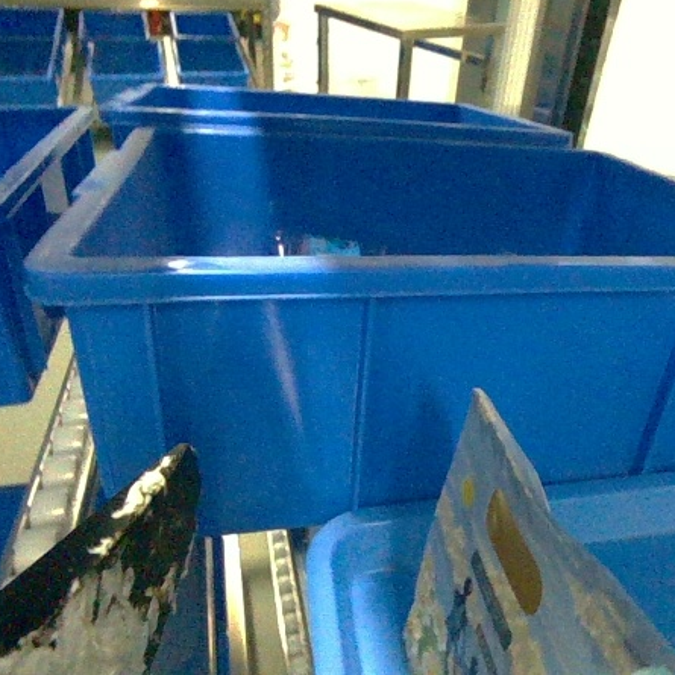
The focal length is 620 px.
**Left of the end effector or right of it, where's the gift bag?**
Right.

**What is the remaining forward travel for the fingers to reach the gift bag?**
Roughly 0.049 meters.

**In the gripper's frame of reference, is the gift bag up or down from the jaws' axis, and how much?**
0.108 meters down.

